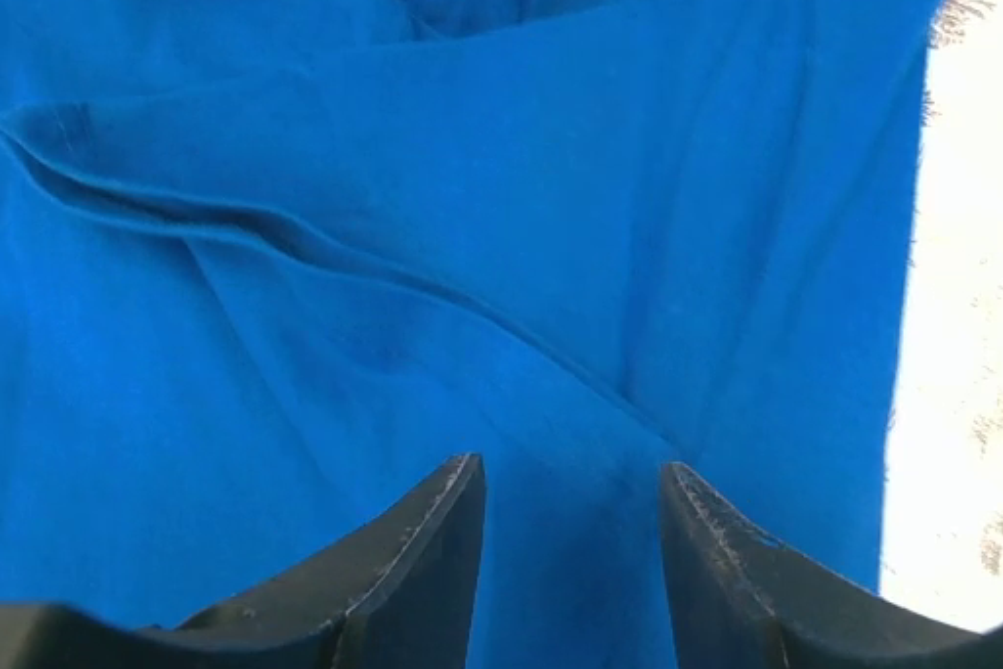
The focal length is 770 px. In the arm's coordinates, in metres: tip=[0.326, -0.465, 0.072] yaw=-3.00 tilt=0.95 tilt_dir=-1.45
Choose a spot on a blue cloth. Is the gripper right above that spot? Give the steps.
Blue cloth: pixel (345, 200)
Where the gripper would land: (567, 472)
Gap right in the picture: about -0.053 m
Gap up in the picture: about 0.064 m
Picture right, in the arm's axes = (cos(yaw), sin(yaw)) = (cos(-3.00), sin(-3.00)) = (-0.990, -0.141)
Picture up, in the arm's axes = (-sin(yaw), cos(yaw)) = (0.141, -0.990)
Move = gap right * picture right + gap up * picture up = -0.053 * (-0.990, -0.141) + 0.064 * (0.141, -0.990) = (0.061, -0.056) m
Target = tip + move = (0.326, -0.465) + (0.061, -0.056) = (0.387, -0.521) m
Distance to move = sqrt(0.061^2 + (-0.056)^2) = 0.083 m
Lined up (within 0.02 m)? 0.083 >= 0.02, so no
